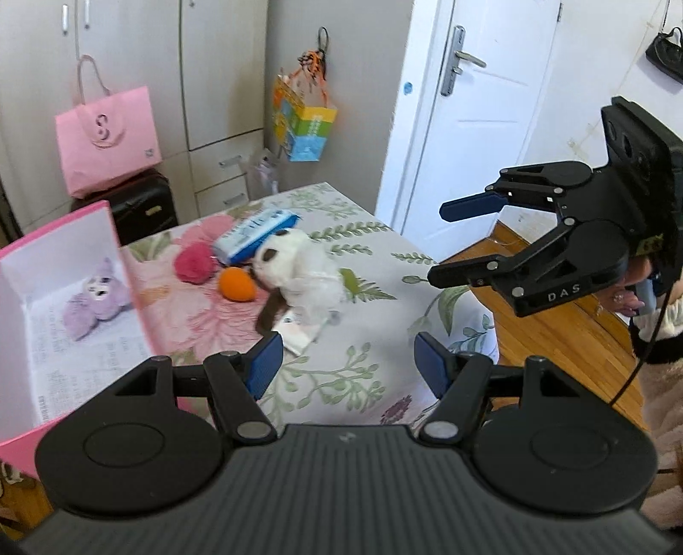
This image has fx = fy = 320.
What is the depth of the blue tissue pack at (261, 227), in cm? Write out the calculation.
Real size ≈ 11.7 cm
Edges: (218, 259), (287, 209)
Apparent size = √((287 − 218)² + (259 − 209)²) = 85 px
Distance = focal length × real size ÷ apparent size = 320 × 11.7 ÷ 85 = 44.0 cm
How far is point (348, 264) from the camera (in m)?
0.46
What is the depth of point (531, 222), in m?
1.49
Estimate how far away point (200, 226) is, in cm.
47.9
